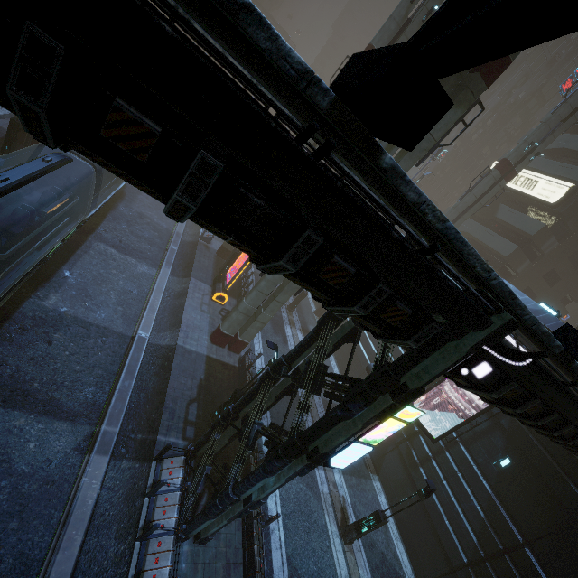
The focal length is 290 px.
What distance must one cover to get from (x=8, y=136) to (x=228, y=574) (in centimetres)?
2440

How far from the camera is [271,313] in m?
17.1

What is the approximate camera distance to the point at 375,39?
19000mm

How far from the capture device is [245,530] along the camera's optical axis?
11156 mm

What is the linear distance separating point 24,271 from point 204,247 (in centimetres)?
1565

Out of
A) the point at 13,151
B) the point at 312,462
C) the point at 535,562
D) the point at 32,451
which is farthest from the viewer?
the point at 13,151

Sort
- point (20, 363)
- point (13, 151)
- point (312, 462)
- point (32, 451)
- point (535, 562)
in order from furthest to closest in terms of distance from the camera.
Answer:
1. point (13, 151)
2. point (535, 562)
3. point (20, 363)
4. point (32, 451)
5. point (312, 462)

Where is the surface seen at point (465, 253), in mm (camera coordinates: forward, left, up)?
(2693, -1645, 332)

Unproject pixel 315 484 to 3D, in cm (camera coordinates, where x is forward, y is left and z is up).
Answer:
(1520, -140, -1028)

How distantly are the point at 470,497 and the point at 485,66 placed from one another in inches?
775

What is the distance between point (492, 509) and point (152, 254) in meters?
25.5

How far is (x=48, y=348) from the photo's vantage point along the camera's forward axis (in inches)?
491

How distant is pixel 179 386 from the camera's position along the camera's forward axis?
1405 cm

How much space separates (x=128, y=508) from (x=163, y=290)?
11919 mm

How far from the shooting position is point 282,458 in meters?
7.35

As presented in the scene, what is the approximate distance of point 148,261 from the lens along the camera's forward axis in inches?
831

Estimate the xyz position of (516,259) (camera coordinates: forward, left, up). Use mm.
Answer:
(30984, -24352, 3147)

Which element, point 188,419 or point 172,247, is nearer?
point 188,419

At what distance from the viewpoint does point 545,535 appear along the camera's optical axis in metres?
12.5

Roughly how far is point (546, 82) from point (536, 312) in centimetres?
5351

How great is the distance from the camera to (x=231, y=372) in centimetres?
1702

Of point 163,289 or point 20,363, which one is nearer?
point 20,363

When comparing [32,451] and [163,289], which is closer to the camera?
[32,451]
